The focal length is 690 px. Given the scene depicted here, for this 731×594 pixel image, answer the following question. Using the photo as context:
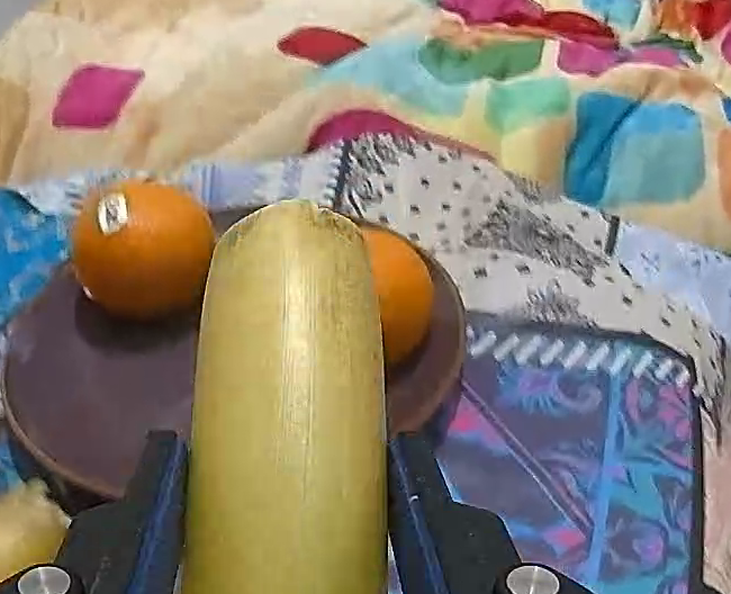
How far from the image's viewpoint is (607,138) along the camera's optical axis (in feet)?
1.768

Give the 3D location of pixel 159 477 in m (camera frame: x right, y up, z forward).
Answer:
(-0.031, -0.028, 0.100)

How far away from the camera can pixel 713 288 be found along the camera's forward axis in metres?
0.457

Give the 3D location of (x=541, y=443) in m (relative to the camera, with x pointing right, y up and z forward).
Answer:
(0.066, -0.054, 0.251)

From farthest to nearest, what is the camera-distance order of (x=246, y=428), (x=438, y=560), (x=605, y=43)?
(x=605, y=43)
(x=246, y=428)
(x=438, y=560)

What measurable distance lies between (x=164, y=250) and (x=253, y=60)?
1.301ft

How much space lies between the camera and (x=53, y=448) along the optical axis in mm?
230

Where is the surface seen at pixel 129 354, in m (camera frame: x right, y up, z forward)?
(-0.102, -0.026, 0.292)

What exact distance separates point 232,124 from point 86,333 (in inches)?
12.94

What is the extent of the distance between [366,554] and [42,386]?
21.1cm

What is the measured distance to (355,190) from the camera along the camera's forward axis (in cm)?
45.4

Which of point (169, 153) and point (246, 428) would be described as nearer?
point (246, 428)

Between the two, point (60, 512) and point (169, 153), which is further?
point (169, 153)

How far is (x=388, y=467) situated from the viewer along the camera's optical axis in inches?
4.46

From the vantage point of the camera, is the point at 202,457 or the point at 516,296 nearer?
the point at 202,457

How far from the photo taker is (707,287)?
0.458m

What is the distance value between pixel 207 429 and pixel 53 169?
58.4 cm

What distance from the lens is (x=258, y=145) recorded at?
529 millimetres

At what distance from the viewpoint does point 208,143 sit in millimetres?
574

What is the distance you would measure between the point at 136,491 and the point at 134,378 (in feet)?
0.635

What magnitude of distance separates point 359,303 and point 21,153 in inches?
25.73

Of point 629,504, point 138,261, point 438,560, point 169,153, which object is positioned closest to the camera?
point 438,560

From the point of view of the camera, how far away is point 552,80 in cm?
58.9
